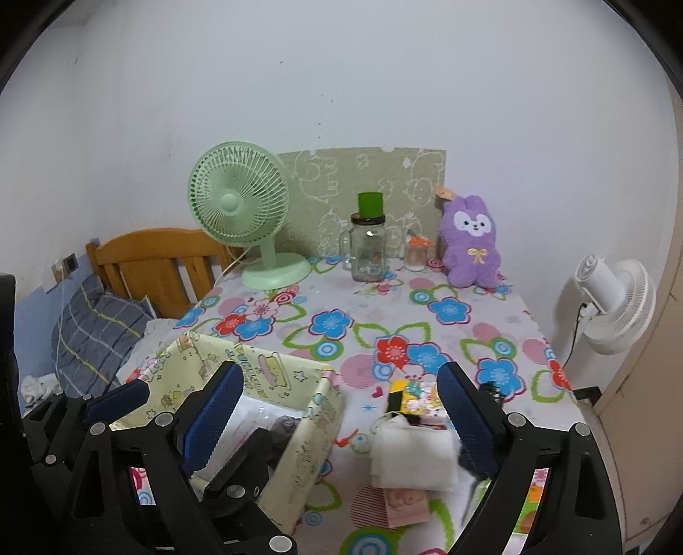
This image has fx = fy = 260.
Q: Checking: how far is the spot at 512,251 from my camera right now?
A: 23 inches.
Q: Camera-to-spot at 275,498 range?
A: 5 inches.
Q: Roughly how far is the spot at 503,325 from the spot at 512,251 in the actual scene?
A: 12 inches.
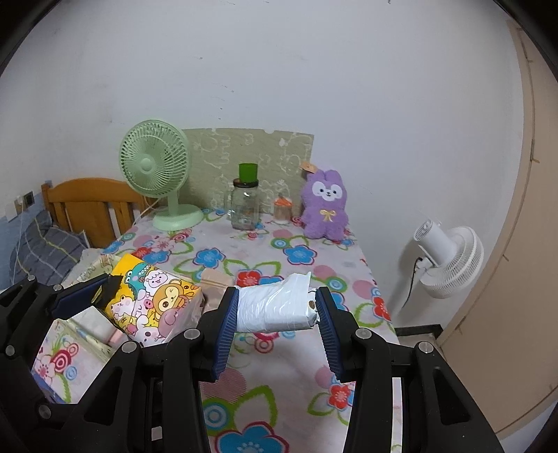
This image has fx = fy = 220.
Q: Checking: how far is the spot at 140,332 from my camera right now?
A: 4 inches.
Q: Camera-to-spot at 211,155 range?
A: 25 inches.
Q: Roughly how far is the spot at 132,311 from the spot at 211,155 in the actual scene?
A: 25 inches.
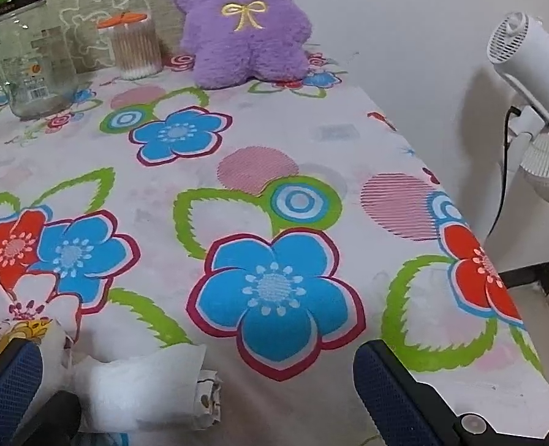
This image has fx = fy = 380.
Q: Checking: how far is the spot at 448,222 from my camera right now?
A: 8 inches.
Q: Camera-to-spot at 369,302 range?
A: 7 inches.
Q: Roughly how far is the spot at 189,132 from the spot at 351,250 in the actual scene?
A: 7 inches.
